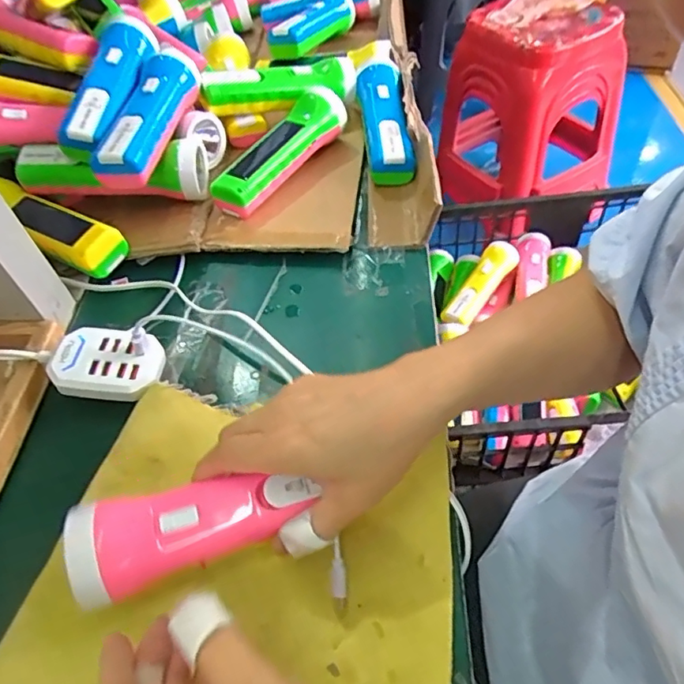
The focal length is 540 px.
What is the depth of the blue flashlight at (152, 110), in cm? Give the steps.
Endpoints: (184, 54), (108, 188)
Physical size ≈ 13.6 cm
Size in pixels = sqrt((184 - 108)^2 + (188 - 54)^2) = 154 px
Distance = focal length * physical size / size in pixels = 540 * 13.6 / 154 = 47.7 cm
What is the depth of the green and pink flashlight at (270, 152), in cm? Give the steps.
Endpoints: (222, 211), (337, 96)
Physical size ≈ 15.7 cm
Size in pixels = sqrt((337 - 222)^2 + (211 - 96)^2) = 163 px
Distance = focal length * physical size / size in pixels = 540 * 15.7 / 163 = 52.0 cm
